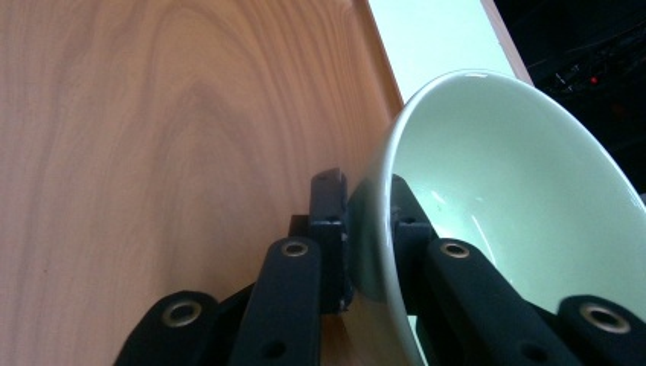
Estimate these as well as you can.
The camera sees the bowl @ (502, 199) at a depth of 183 mm.
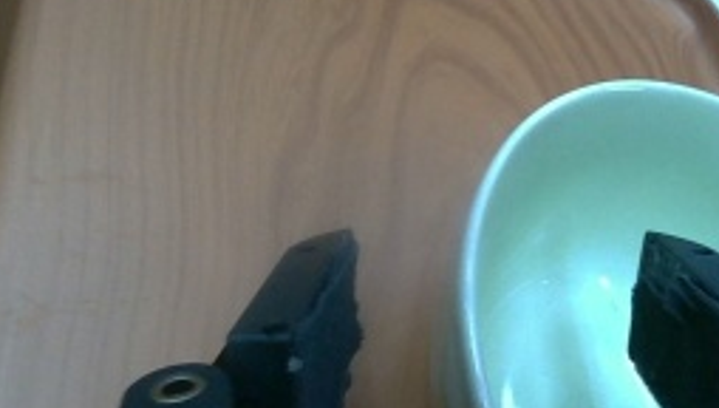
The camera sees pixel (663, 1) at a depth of 271 mm.
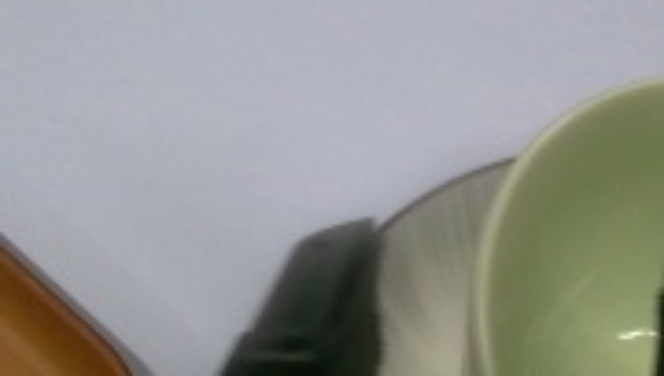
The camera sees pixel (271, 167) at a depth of 216 mm.
